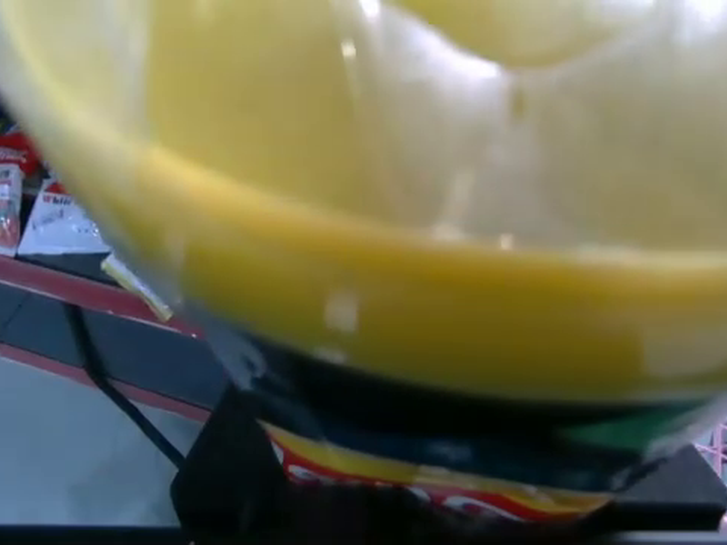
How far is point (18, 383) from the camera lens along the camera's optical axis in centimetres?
111.0

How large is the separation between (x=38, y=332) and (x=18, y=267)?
0.469m

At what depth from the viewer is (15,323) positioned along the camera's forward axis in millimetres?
1063

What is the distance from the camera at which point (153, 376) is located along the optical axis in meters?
0.964

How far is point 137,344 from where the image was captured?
1.001 m

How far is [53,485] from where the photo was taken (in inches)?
39.40

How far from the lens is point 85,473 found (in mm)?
1009

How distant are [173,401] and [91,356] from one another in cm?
20.9

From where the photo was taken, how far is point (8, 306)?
3.565 ft

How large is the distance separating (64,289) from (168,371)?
13.92 inches

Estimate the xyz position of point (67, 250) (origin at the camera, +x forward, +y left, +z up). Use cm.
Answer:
(64.0, 37.3, 2.7)

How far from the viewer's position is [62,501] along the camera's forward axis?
0.985 meters

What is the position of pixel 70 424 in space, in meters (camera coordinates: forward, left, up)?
(1.053, 0.608, -0.317)

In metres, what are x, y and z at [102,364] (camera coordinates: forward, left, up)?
(0.990, 0.510, -0.180)

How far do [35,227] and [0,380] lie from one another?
26.29 inches

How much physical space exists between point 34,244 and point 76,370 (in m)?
0.435

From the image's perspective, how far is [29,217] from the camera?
0.672 meters

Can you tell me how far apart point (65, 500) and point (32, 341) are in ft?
1.058
